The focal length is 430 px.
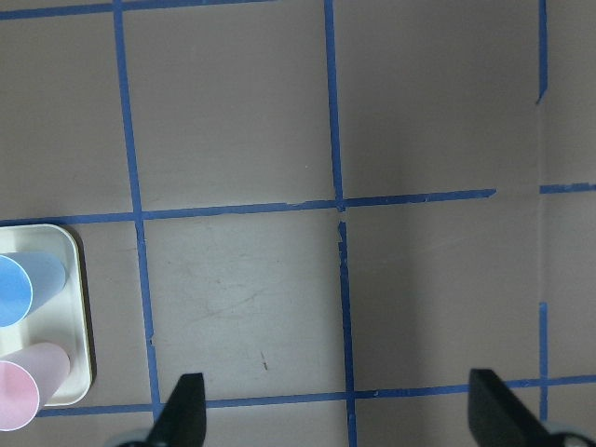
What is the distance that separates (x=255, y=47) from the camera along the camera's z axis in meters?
0.492

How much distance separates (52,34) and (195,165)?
0.217 meters

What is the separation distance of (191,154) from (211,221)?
0.268ft

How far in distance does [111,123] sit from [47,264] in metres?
0.176

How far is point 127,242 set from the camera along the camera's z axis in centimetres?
51.4

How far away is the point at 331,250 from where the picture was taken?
20.35 inches

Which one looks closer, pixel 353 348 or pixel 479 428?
pixel 479 428

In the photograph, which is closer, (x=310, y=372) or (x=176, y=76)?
(x=176, y=76)

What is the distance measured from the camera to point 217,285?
52.1 cm

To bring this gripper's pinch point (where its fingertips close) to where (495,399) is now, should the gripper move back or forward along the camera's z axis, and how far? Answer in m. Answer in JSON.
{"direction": "back", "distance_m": 0.036}

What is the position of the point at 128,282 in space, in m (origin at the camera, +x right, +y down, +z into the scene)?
(-0.206, 0.069, 0.519)

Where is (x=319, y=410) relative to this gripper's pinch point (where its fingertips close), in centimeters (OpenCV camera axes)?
(1.2, 17.3, 37.7)

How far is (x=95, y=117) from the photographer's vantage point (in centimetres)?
49.9

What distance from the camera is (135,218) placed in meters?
0.512

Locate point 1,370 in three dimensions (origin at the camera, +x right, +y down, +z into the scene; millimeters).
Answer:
(-312, 151, 447)

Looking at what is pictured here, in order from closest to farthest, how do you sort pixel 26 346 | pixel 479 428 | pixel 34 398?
pixel 479 428
pixel 34 398
pixel 26 346

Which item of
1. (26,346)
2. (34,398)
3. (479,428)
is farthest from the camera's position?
(26,346)

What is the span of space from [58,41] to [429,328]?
1.804 ft

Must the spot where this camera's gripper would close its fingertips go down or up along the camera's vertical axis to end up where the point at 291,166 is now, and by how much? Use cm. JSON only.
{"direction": "up", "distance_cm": 12.7}

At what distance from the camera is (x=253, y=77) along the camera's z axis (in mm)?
496

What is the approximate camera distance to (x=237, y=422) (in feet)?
1.766

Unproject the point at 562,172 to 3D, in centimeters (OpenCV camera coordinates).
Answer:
(30.9, -6.2, 50.9)

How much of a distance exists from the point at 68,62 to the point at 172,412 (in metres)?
0.499

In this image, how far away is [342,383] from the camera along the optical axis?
21.02 inches

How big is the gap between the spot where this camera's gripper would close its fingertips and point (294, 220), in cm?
35.9

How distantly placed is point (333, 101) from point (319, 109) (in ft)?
0.060
